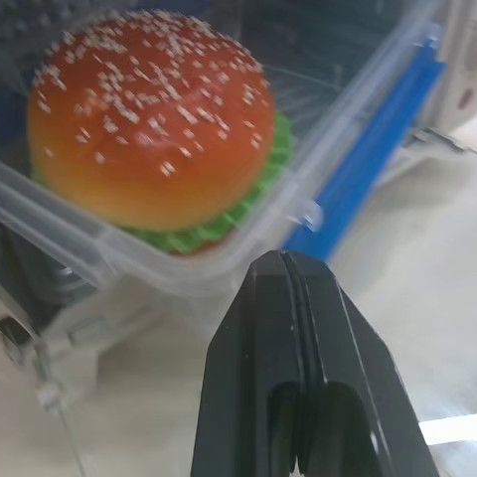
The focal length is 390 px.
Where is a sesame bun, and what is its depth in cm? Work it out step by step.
Location: (152, 109)
Edge pixels: (46, 63), (258, 176)
Span in the image = sqrt((258 - 46)^2 + (176 - 63)^2) = 240 px
Physical span: about 8.9 cm
Depth = focal length * physical span / span in the image = 390 * 8.9 / 240 = 14.5 cm
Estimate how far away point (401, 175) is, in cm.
26.8
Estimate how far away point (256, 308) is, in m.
0.069
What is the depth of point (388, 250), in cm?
22.6
